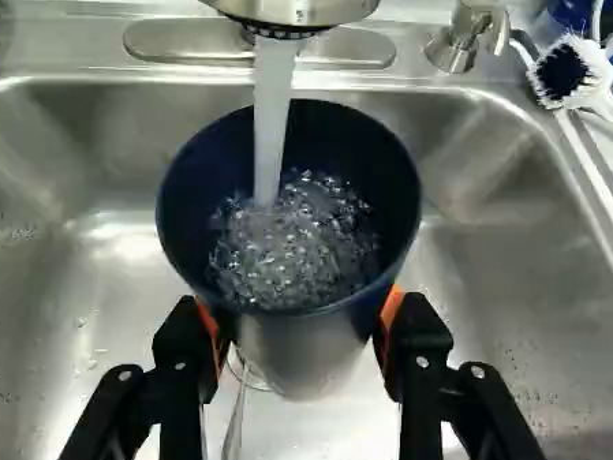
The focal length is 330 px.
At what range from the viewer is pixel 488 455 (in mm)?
105

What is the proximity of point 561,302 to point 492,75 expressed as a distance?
23.8 centimetres

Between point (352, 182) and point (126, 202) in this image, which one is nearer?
point (352, 182)

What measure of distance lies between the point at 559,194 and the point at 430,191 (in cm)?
14.8

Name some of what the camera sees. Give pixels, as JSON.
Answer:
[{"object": "cup", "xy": [299, 351]}]

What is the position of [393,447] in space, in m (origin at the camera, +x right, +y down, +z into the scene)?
(0.097, 0.241, 0.370)

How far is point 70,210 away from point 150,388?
0.353m

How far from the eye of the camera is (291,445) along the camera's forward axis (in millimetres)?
363

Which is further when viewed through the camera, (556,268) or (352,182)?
(556,268)

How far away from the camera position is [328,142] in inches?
5.32

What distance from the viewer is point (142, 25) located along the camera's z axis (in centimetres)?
29.7

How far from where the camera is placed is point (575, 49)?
0.294 meters

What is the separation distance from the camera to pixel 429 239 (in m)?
0.461

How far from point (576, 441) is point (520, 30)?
0.440 m

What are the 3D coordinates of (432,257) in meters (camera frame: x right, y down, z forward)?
(0.173, 0.037, 0.456)

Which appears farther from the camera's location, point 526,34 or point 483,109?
point 526,34

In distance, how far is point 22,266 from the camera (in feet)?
1.068

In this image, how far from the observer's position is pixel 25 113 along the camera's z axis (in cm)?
27.5
